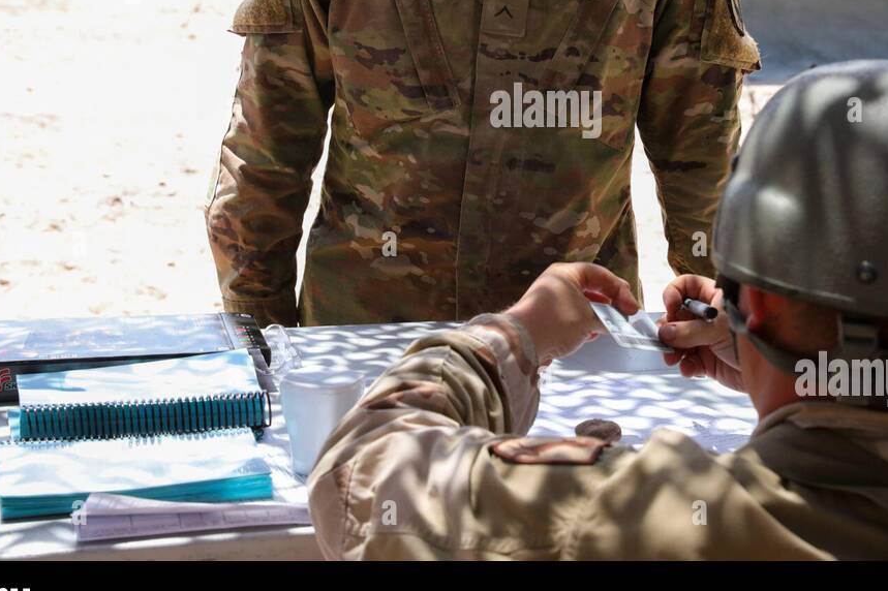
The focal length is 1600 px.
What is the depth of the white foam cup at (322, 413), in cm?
211.1
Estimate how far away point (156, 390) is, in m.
2.279
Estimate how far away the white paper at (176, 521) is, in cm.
197.9
